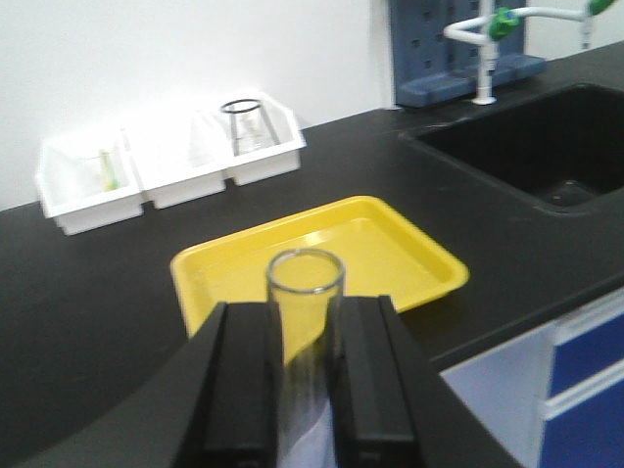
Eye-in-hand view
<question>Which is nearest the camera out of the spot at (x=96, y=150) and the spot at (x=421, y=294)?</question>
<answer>spot at (x=421, y=294)</answer>
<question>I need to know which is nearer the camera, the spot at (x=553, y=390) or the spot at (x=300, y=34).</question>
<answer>spot at (x=553, y=390)</answer>
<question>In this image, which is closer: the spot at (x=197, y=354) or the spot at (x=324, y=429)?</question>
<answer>spot at (x=197, y=354)</answer>
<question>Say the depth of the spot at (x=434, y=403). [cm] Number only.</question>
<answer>8.0</answer>
